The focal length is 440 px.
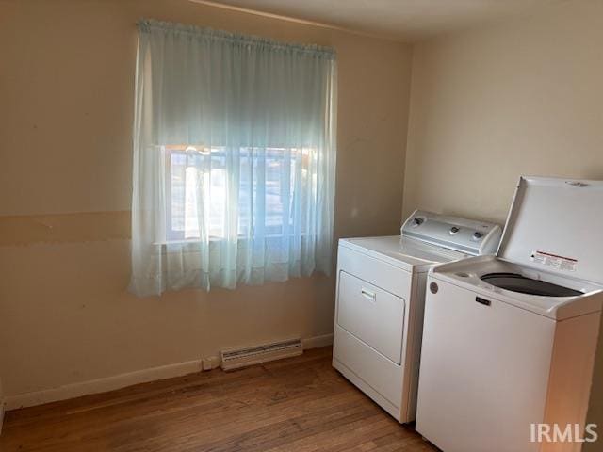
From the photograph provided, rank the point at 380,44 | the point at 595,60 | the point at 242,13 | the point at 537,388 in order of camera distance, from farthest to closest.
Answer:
the point at 380,44, the point at 242,13, the point at 595,60, the point at 537,388

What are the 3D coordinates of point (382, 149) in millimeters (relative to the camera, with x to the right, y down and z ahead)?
(614, -579, 3287)

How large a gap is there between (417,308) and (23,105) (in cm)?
230

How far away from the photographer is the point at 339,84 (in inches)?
119

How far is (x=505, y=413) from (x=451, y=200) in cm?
154

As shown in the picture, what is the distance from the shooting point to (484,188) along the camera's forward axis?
277 cm

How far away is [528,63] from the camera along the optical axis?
2479 millimetres

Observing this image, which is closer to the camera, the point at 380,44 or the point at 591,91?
the point at 591,91

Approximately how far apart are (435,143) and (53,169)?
8.00ft

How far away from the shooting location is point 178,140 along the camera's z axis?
2.50m

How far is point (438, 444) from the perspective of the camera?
2172 mm

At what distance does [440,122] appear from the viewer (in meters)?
3.07

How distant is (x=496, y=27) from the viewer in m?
2.64

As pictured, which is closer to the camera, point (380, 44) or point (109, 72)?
point (109, 72)

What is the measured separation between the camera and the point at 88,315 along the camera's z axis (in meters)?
2.53

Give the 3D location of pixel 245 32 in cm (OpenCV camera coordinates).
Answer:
(-34, -118, 266)

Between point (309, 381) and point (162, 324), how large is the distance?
3.30ft

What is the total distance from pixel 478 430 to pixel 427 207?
166 centimetres

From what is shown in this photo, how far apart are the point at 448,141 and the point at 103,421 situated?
273 cm

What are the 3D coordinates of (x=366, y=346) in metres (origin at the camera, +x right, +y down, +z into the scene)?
(0.39, 0.73, 2.63)

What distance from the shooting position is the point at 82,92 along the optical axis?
2.34 metres

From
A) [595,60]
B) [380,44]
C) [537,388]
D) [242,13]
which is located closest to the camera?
[537,388]
